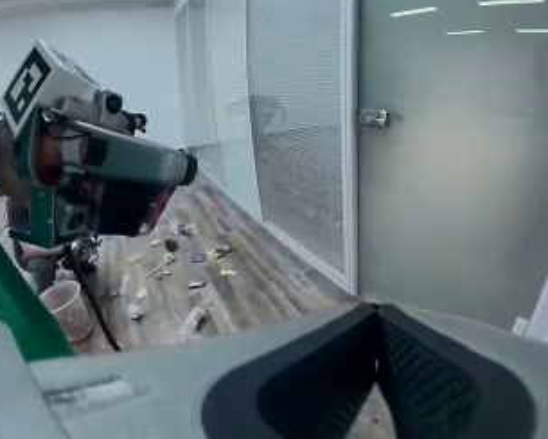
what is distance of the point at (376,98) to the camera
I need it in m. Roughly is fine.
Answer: 0.95
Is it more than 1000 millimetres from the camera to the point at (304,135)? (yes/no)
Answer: yes
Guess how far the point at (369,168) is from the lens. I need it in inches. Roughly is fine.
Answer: 44
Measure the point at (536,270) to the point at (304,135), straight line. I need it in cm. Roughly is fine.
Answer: 125
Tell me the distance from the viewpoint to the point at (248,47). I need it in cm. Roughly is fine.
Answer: 176
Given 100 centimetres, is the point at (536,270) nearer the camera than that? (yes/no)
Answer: yes
